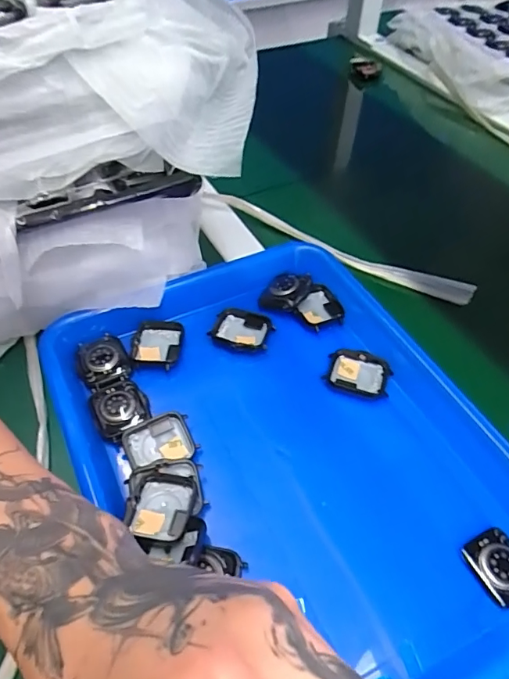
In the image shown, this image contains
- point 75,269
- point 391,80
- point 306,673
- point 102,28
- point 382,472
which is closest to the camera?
point 306,673

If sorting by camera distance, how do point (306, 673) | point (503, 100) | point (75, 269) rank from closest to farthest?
1. point (306, 673)
2. point (75, 269)
3. point (503, 100)

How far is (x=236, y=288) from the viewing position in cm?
41.2

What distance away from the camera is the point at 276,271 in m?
0.422

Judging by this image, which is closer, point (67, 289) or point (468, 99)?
point (67, 289)

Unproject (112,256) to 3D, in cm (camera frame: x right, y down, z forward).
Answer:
(-10.7, -6.1, 36.5)

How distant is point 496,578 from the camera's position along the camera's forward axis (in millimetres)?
263

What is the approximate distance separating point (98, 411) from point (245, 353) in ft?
0.386

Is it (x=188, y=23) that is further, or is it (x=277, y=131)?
(x=277, y=131)

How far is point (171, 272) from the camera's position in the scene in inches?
15.64

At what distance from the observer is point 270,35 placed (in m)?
1.342

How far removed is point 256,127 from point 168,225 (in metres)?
0.505

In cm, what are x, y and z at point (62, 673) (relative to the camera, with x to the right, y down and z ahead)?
(-5.5, 9.6, 12.8)

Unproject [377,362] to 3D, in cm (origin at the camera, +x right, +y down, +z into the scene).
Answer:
(9.3, 1.9, 36.4)

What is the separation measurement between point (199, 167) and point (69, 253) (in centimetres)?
11.8

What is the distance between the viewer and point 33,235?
0.316m

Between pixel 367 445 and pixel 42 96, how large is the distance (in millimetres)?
295

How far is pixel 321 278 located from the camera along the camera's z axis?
41.3 cm

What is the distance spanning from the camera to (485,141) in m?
0.622

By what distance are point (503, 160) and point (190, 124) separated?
0.477 meters

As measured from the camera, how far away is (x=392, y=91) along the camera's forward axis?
81.0cm

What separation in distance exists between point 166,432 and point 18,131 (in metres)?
0.201

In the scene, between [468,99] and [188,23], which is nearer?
[188,23]
